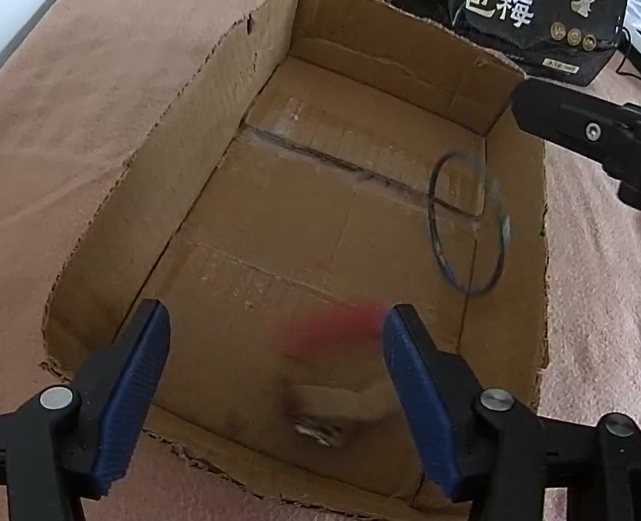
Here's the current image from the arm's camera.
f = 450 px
[INFO] the surface at (92, 161) vs the surface at (437, 52) closest: the surface at (92, 161)
[INFO] the surface at (245, 234) z distance from camera: 224 mm
[INFO] depth of the surface at (556, 378): 228 mm
[INFO] depth reading for the surface at (222, 200): 230 mm
[INFO] 3D distance between the surface at (245, 234) and the surface at (556, 378): 193 mm
[INFO] Euclidean the surface at (222, 200)–the surface at (22, 48): 206 mm
[INFO] the surface at (422, 38) distance to camera: 256 mm
[INFO] viewer distance to the surface at (22, 48): 249 mm
